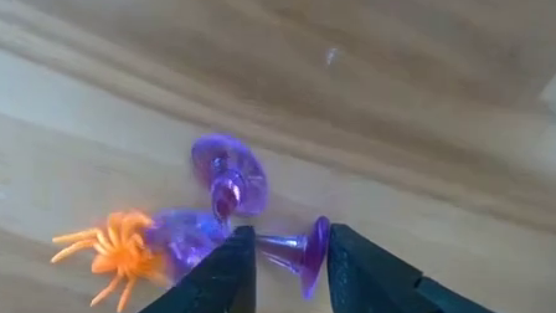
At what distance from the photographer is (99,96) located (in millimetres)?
93

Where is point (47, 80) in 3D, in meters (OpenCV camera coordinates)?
(-0.054, -0.018, 0.091)

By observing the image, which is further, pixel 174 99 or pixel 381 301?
pixel 174 99

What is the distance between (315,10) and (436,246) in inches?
2.79

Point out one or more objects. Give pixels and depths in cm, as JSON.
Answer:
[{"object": "orange spider", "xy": [118, 254], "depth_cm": 10.7}]

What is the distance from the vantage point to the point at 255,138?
9.8 cm

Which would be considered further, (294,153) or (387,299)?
(294,153)

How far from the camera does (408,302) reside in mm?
65

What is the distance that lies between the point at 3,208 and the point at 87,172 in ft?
0.093

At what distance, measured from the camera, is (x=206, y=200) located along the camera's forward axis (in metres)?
0.105

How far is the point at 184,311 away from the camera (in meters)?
0.060

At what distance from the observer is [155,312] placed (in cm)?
6.0

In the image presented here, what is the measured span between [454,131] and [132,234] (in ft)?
0.282

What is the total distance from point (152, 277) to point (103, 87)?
5.5cm

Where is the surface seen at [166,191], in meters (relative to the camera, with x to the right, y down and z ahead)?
(-0.029, 0.009, 0.104)

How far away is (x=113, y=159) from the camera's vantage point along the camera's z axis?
0.100 meters

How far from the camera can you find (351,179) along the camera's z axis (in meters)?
0.103
